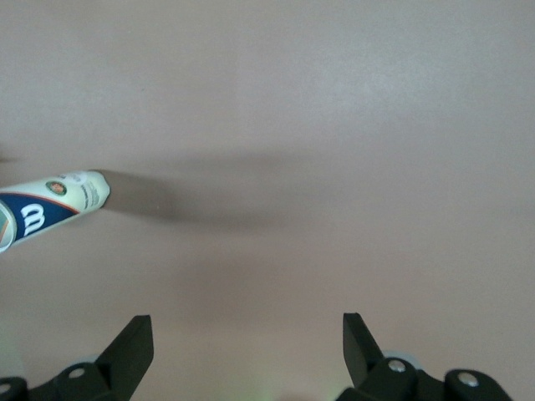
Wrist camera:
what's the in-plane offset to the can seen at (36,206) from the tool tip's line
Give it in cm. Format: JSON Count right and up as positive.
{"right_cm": -29.2, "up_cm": 2.3}
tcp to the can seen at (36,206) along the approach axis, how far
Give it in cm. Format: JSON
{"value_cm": 26.2}
